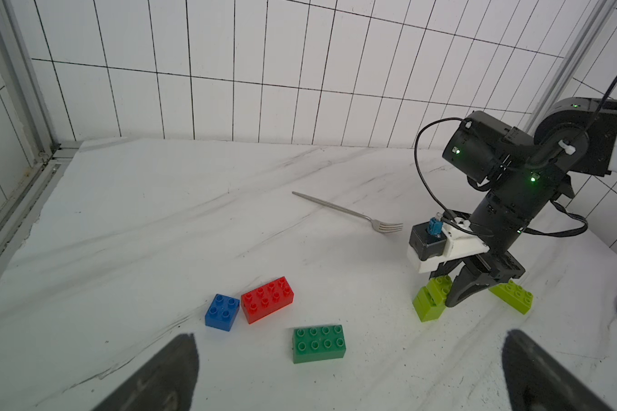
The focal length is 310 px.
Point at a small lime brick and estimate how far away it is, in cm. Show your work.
Position in the image: (429, 302)
Edge pixels: (419, 319), (447, 275)
Apparent span = sqrt((447 - 419)^2 + (319 - 275)^2) = 52 px
Actual span ≈ 7.2 cm
Distance = focal length * actual span / apparent span = 310 * 7.2 / 52 = 42.9 cm
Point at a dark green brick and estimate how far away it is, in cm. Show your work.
Position in the image: (319, 342)
Edge pixels: (293, 345), (344, 339)
Apparent span = sqrt((344 - 293)^2 + (345 - 339)^2) = 51 px
Actual span ≈ 6.3 cm
Distance = focal length * actual span / apparent span = 310 * 6.3 / 51 = 38.3 cm
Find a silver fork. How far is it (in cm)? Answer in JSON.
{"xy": [383, 226], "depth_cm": 56.8}
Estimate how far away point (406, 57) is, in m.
0.71
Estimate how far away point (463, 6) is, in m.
0.68
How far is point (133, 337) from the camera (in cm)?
34.3
